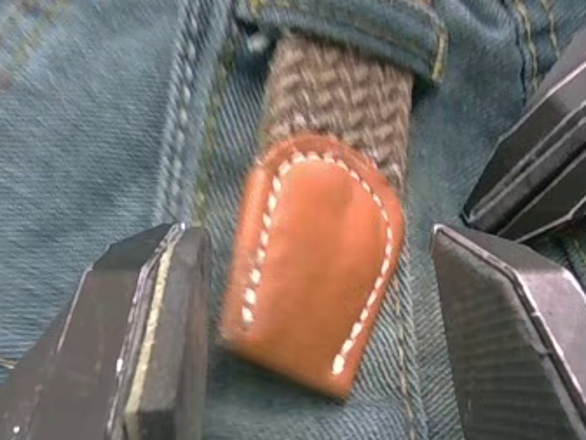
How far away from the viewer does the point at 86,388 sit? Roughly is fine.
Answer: 6 cm
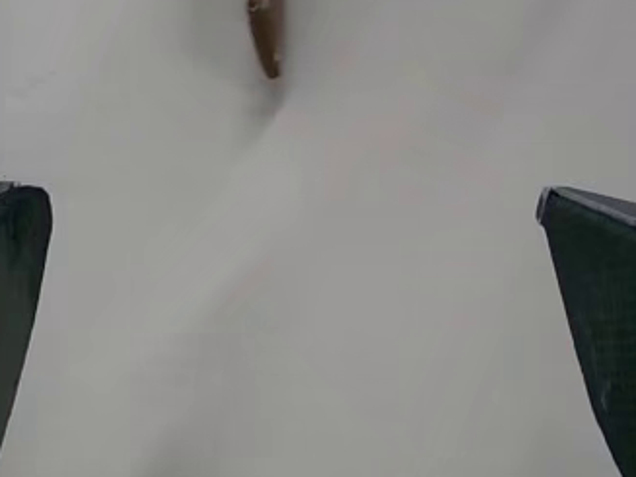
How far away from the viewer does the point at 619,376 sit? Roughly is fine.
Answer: 9 cm
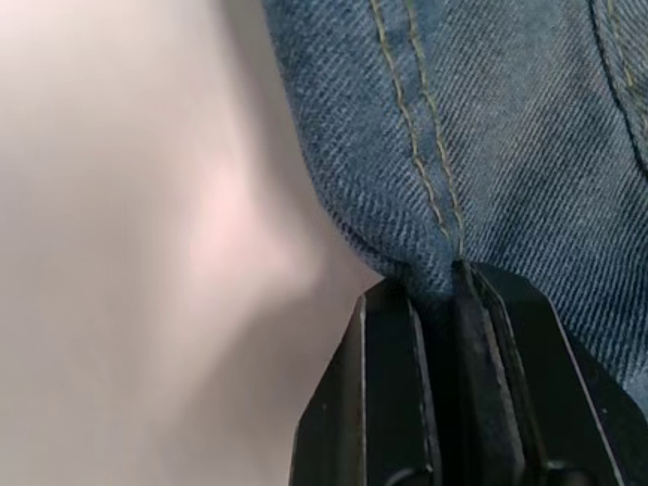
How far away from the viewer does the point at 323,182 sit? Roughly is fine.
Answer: 8 cm
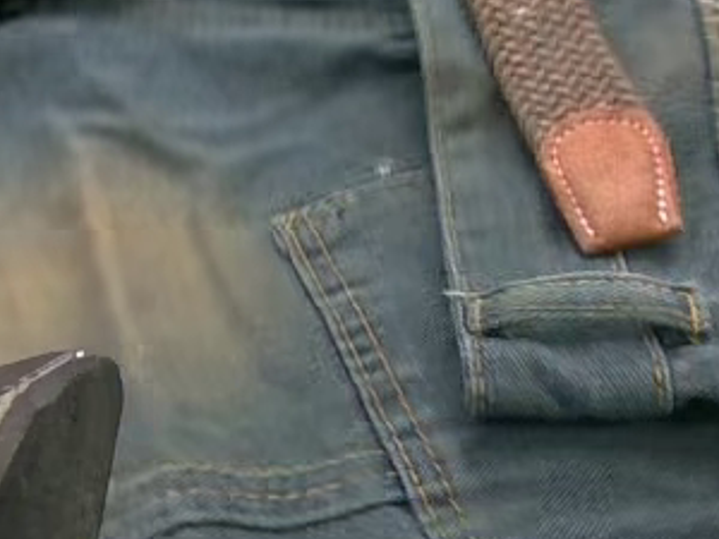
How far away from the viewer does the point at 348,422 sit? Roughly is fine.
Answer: 21 cm
